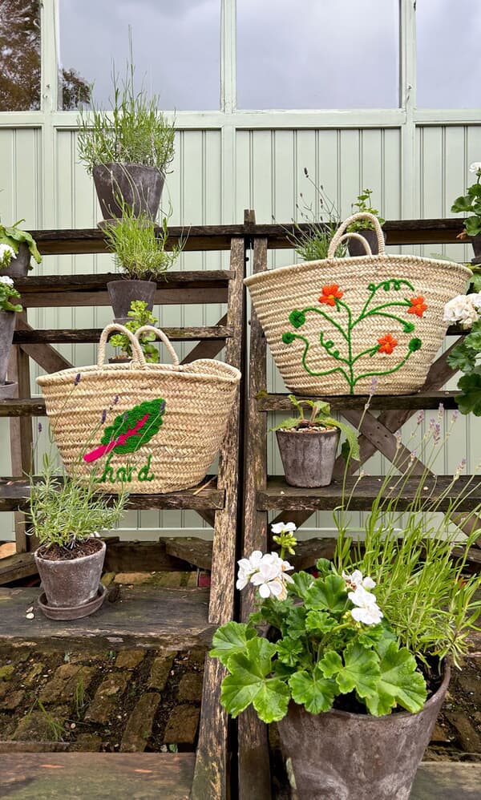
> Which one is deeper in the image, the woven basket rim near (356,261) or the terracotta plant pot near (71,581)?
The woven basket rim
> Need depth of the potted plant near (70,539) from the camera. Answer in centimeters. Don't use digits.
One hundred thirty centimetres
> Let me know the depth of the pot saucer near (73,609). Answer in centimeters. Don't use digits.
One hundred twenty-nine centimetres
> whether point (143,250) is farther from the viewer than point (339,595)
Yes
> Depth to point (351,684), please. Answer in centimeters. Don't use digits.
Ninety-six centimetres
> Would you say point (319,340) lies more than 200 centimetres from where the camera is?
No
